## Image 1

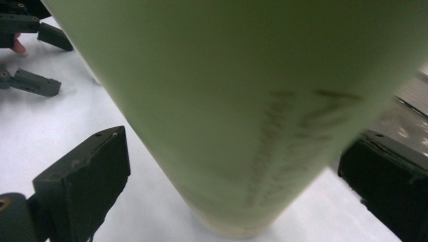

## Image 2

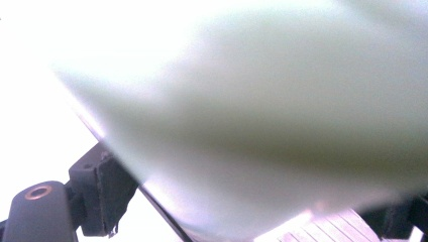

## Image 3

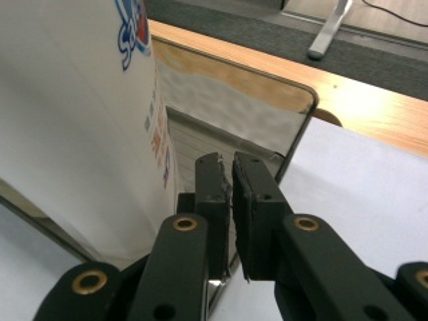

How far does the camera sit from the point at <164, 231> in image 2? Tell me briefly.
Maybe 6.8 inches.
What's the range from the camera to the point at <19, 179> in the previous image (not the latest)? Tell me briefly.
It's about 7.6 inches away.
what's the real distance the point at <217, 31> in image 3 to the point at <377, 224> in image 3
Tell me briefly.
Straight line: 54.0 inches.
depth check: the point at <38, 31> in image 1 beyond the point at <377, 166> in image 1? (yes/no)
Yes
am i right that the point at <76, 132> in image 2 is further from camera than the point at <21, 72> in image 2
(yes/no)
No
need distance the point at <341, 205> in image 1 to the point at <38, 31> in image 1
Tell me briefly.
15.1 inches or so.
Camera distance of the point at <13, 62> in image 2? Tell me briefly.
The point at <13, 62> in image 2 sits about 10.5 inches away.
